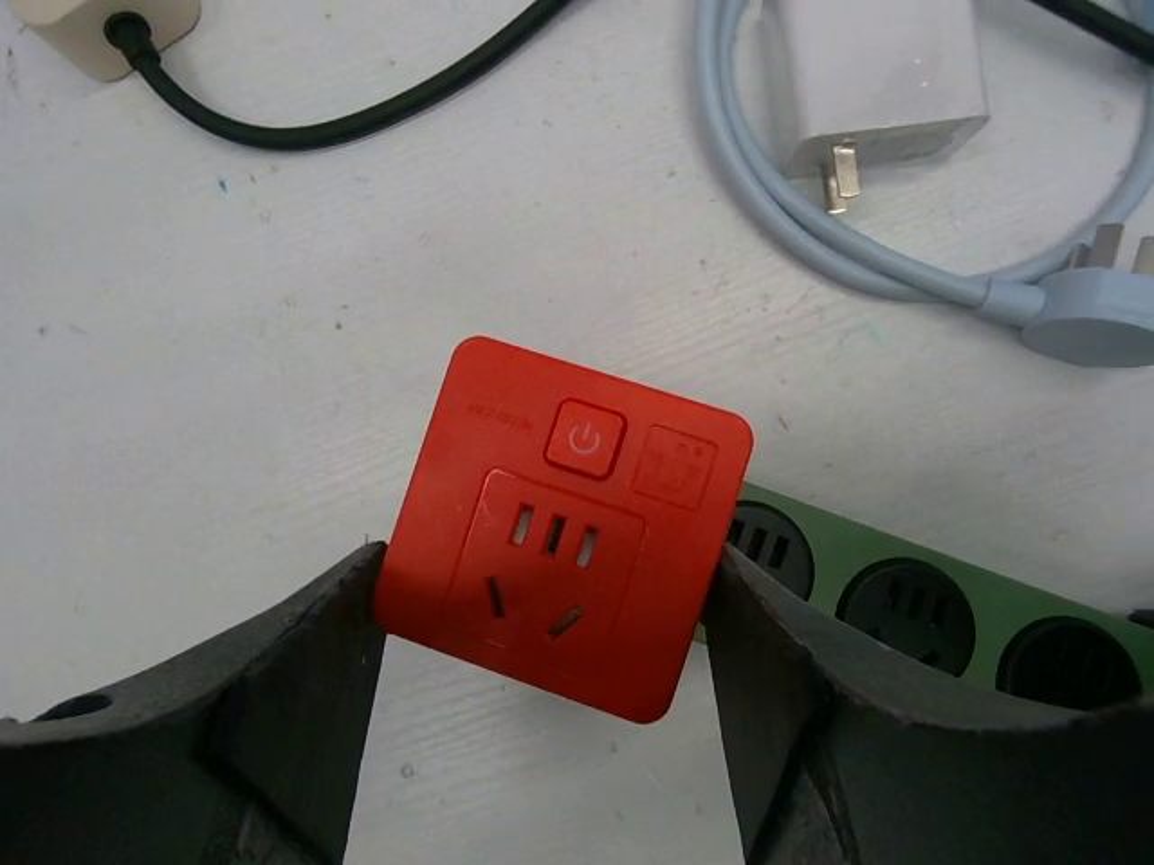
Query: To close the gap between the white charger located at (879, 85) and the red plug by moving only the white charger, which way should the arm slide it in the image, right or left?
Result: left
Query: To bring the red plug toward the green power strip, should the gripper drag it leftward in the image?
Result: no
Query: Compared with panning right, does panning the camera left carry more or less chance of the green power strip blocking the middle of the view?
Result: less
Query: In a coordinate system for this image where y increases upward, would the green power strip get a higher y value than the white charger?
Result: no
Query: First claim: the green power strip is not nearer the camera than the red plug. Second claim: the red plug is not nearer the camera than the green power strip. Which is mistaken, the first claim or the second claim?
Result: the second claim
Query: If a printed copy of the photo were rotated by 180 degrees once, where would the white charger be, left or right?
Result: left
